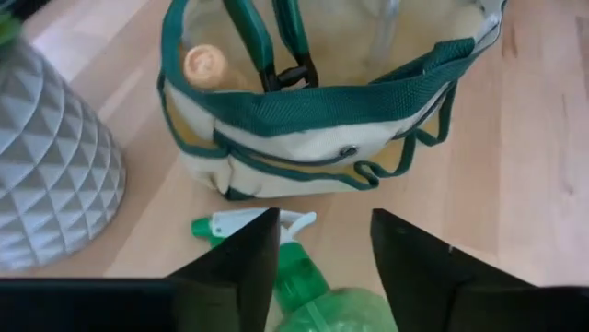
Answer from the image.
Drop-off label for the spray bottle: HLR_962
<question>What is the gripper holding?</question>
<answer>Nothing; its jaws are empty.</answer>
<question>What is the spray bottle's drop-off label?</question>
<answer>The spray bottle's drop-off label is HLR_962.</answer>
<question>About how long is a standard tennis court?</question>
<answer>About 24 metres.</answer>
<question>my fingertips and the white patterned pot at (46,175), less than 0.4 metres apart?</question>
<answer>yes</answer>
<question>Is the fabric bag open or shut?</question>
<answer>Open at the top.</answer>
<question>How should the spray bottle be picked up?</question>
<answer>Grip its neck, avoiding the trigger.</answer>
